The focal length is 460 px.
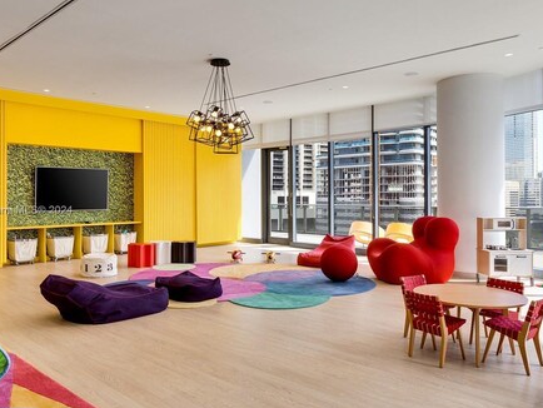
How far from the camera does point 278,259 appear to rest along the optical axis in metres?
10.0

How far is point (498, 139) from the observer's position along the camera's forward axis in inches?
304

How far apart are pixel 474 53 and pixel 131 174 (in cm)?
864

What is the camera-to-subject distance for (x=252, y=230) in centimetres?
1451

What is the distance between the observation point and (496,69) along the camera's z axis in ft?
24.7

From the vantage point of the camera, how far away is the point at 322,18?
5533 millimetres

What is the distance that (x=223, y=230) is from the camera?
1348 centimetres

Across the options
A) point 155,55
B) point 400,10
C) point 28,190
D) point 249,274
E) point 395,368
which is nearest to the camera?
point 395,368

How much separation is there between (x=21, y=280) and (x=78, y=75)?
12.0ft

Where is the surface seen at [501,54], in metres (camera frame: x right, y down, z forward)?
(3.48, -2.26, 6.72)

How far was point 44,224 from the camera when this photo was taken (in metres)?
10.5

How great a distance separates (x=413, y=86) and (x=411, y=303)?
19.2ft

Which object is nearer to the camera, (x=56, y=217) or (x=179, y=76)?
(x=179, y=76)

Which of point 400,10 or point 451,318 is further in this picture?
point 400,10

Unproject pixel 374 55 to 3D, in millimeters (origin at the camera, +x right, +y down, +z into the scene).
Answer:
(1574, -2249, 6913)

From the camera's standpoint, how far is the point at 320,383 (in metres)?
3.64

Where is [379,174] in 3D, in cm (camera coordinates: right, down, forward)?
(258, -70, 1077)

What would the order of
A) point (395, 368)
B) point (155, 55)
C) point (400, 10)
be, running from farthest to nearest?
point (155, 55) > point (400, 10) > point (395, 368)

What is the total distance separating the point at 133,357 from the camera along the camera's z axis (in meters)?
4.36

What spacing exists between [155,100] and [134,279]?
13.7 ft

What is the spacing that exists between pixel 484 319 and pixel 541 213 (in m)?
4.51

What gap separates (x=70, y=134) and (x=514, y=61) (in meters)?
9.06
